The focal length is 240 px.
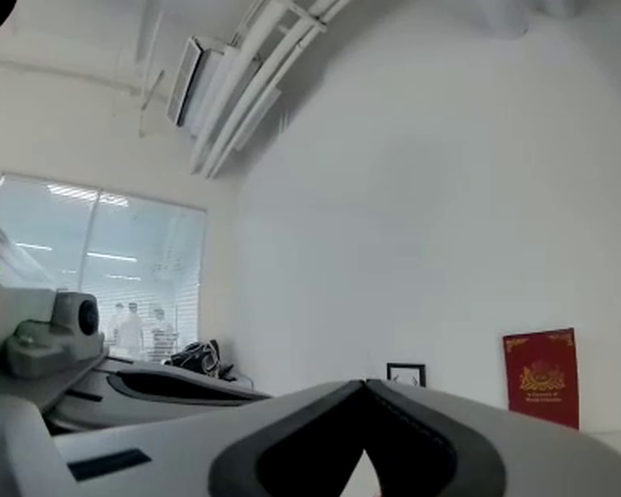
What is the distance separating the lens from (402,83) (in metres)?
0.911

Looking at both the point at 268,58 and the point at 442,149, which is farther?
the point at 268,58

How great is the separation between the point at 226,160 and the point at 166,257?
1262 millimetres

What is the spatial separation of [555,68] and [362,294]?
1024mm

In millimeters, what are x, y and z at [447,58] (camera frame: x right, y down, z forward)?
(489, -763, 724)

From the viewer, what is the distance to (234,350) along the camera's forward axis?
2132 millimetres

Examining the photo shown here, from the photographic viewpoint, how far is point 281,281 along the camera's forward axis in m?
1.508

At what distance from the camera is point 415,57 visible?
2.849 ft

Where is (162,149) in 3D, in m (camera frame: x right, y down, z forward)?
(-1.603, -1.040, 2.439)

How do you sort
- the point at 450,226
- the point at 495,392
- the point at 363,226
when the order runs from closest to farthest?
the point at 495,392 → the point at 450,226 → the point at 363,226

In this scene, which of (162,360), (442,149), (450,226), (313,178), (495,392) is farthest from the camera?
(162,360)

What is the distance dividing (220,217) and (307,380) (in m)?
1.990

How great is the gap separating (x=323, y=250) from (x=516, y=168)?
34.47 inches

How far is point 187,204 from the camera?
247.3 centimetres

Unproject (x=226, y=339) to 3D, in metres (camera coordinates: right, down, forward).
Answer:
(-0.825, 0.852, 2.271)

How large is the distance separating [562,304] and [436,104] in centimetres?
78.8

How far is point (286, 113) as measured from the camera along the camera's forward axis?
197.5 cm

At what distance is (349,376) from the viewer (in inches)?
36.02

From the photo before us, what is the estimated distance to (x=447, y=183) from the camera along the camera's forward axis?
2.234 feet

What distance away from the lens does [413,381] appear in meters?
0.657

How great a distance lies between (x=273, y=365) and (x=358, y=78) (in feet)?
5.798

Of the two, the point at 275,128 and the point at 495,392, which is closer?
the point at 495,392

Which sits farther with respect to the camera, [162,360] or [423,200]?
[162,360]
